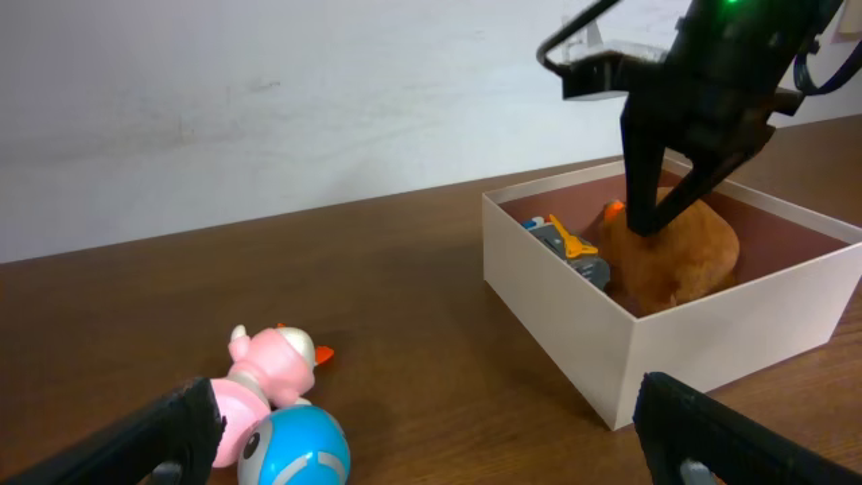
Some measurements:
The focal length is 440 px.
Trimming one side off the image so that the blue ball stays in, which side goes, the left or right?
=> Right
Would a gripper starting at the right edge of the image have less or more risk of hitting the pink toy than one at the left edge?
=> Less
Which side of the image, right or left, is farther from the pink toy?
=> Right
A person stands in front of the camera, facing it. Which of their hands, left or right, is nearer to the blue ball?
=> Right
